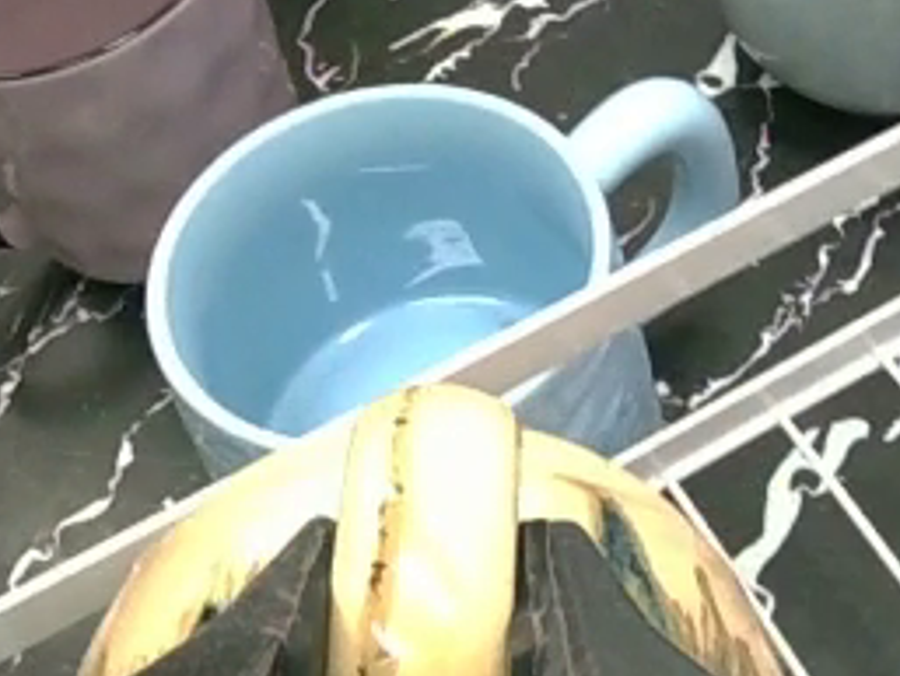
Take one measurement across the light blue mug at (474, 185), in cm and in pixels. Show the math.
Real size: about 12.1 cm
Edges: (153, 346), (683, 81)
Size in the image = sqrt((683 - 153)^2 + (346 - 81)^2) = 593 px
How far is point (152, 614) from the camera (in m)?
0.151
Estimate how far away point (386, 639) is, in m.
0.116
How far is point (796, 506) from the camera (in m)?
0.318
